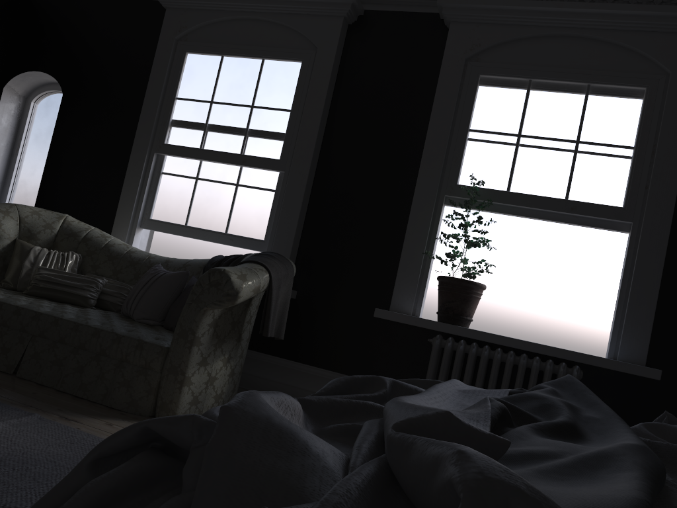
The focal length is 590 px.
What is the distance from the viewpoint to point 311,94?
200 inches

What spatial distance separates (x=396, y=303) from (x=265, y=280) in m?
1.37

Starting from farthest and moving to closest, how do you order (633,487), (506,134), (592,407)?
(506,134), (592,407), (633,487)

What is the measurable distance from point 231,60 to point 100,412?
11.4 feet

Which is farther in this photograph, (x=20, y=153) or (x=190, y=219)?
(x=20, y=153)

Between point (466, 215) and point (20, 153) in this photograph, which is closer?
point (466, 215)

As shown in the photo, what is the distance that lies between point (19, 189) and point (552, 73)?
222 inches

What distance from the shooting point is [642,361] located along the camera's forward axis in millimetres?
4038

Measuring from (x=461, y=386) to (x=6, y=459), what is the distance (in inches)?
70.7

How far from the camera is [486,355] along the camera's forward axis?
4.13m

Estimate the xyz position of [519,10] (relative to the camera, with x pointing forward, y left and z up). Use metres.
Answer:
(4.55, -1.40, 1.98)

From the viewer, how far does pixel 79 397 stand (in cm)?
355

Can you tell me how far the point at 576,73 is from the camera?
14.6 ft

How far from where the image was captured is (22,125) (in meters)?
6.62

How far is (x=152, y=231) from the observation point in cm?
592

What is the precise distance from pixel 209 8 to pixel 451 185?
2.88m

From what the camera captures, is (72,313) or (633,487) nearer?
(633,487)

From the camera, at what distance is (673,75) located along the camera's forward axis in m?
4.21

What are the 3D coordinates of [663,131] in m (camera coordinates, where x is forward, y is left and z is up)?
(4.19, -2.32, 0.96)

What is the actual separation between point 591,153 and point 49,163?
515 centimetres

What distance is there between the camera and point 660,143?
4.18 metres

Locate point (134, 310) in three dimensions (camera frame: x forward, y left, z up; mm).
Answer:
(4173, 1452, -319)

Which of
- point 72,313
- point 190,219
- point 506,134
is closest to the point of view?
point 72,313
